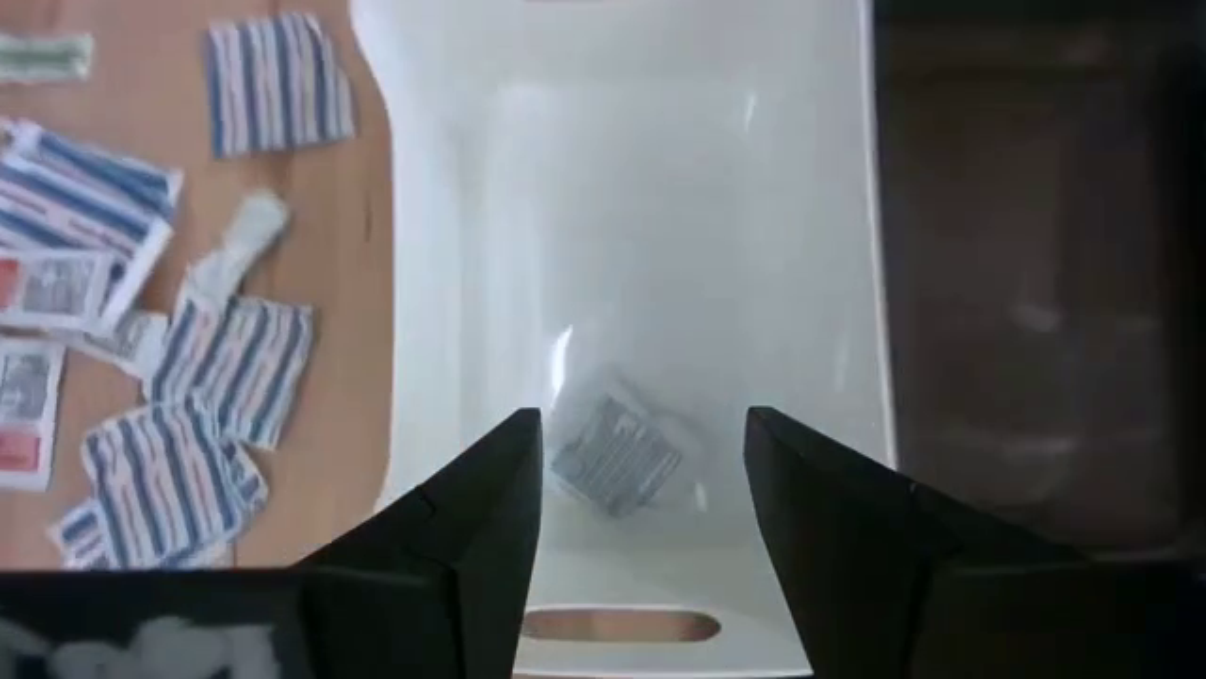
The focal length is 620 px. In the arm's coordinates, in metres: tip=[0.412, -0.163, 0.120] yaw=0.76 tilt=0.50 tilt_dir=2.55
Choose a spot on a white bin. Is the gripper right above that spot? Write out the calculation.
White bin: at (637, 232)
Spot straight below the gripper: (666, 430)
Error right in the picture ≈ -0.010 m
Error up in the picture ≈ 0.075 m
Picture right, in the arm's axes = (cos(yaw), sin(yaw)) = (cos(0.76), sin(0.76)) = (0.725, 0.689)
Picture up, in the arm's axes = (-sin(yaw), cos(yaw)) = (-0.689, 0.725)
Move = error right × picture right + error up × picture up = -0.010 × (0.725, 0.689) + 0.075 × (-0.689, 0.725) = (-0.059, 0.047) m
Goal = tip + move = (0.412, -0.163) + (-0.059, 0.047) = (0.353, -0.116) m
Distance to move = √((-0.059)² + 0.047²) = 0.075 m
Lined up (within 0.02 m)? 0.075 ≥ 0.02, so no
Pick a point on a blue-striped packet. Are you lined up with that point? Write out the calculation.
Blue-striped packet: at (283, 110)
Spot straight below the gripper: (666, 430)
Error right in the picture ≈ -0.155 m
Error up in the picture ≈ 0.131 m
Picture right, in the arm's axes = (cos(yaw), sin(yaw)) = (cos(0.76), sin(0.76)) = (0.725, 0.689)
Picture up, in the arm's axes = (-sin(yaw), cos(yaw)) = (-0.689, 0.725)
Move = error right × picture right + error up × picture up = -0.155 × (0.725, 0.689) + 0.131 × (-0.689, 0.725) = (-0.203, -0.012) m
Goal = tip + move = (0.412, -0.163) + (-0.203, -0.012) = (0.209, -0.175) m
Distance to move = √((-0.203)² + (-0.012)²) = 0.203 m
Lined up (within 0.02 m)? 0.203 ≥ 0.02, so no
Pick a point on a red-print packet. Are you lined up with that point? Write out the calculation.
Red-print packet: at (31, 357)
Spot straight below the gripper: (666, 430)
Error right in the picture ≈ -0.264 m
Error up in the picture ≈ 0.029 m
Picture right, in the arm's axes = (cos(yaw), sin(yaw)) = (cos(0.76), sin(0.76)) = (0.725, 0.689)
Picture up, in the arm's axes = (-sin(yaw), cos(yaw)) = (-0.689, 0.725)
Move = error right × picture right + error up × picture up = -0.264 × (0.725, 0.689) + 0.029 × (-0.689, 0.725) = (-0.211, -0.161) m
Goal = tip + move = (0.412, -0.163) + (-0.211, -0.161) = (0.201, -0.324) m
Distance to move = √((-0.211)² + (-0.161)²) = 0.265 m
Lined up (within 0.02 m)? 0.265 ≥ 0.02, so no
